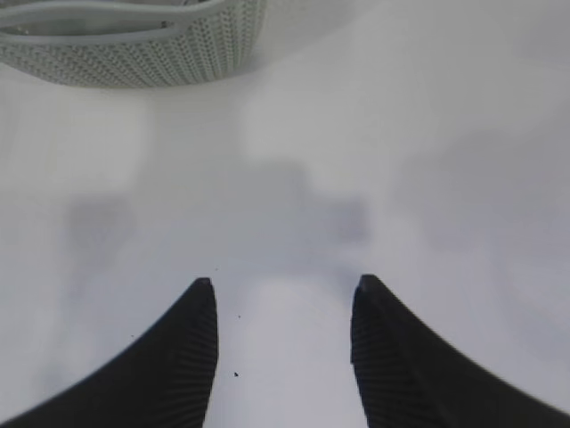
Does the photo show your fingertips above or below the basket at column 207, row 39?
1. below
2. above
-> 1
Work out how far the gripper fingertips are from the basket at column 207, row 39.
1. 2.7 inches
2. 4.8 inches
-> 2
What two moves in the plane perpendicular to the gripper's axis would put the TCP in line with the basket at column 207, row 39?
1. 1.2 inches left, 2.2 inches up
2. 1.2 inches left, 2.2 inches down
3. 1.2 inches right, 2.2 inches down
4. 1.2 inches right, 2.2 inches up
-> 1
